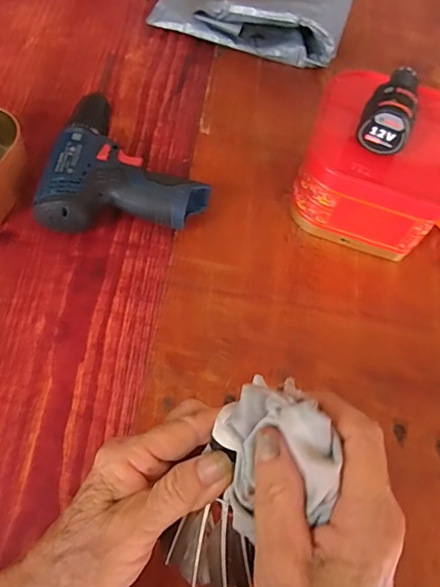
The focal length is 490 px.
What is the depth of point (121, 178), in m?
0.487
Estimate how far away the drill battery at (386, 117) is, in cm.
44.1
